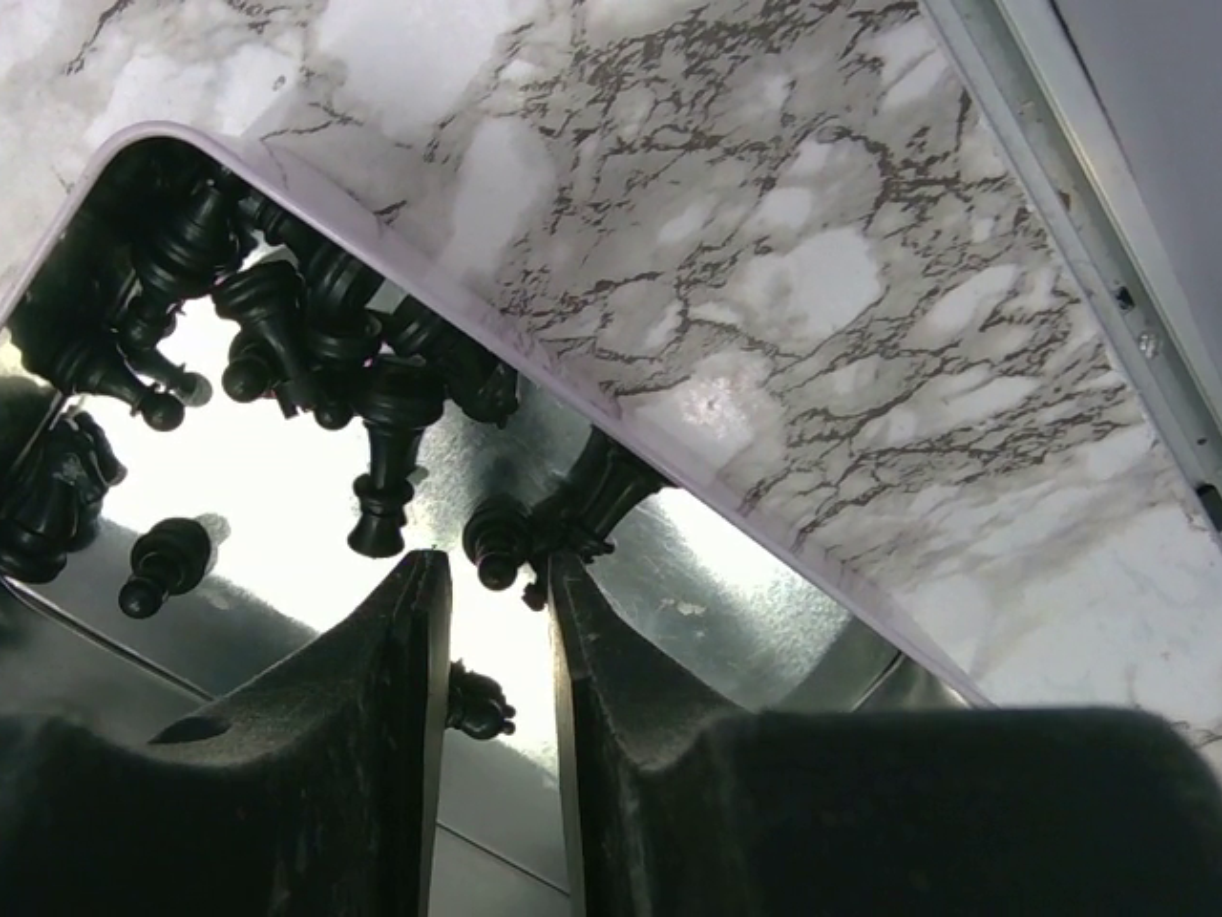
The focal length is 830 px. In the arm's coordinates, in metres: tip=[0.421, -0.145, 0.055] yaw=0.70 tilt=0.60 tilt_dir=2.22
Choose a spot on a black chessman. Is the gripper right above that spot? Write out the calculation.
Black chessman: at (168, 558)
Spot straight below the gripper: (497, 512)
Gap right in the image ≈ -0.070 m
Gap up in the image ≈ -0.008 m
Image right, in the arm's axes = (cos(yaw), sin(yaw)) = (cos(0.70), sin(0.70)) = (0.765, 0.644)
Image up, in the arm's axes = (-sin(yaw), cos(yaw)) = (-0.644, 0.765)
Move = gap right × image right + gap up × image up = -0.070 × (0.765, 0.644) + (-0.008) × (-0.644, 0.765) = (-0.048, -0.051) m
New position = tip + move = (0.421, -0.145) + (-0.048, -0.051) = (0.373, -0.196) m
Length of the move = √((-0.048)² + (-0.051)²) = 0.070 m
Lined up (within 0.02 m)? 0.070 ≥ 0.02, so no
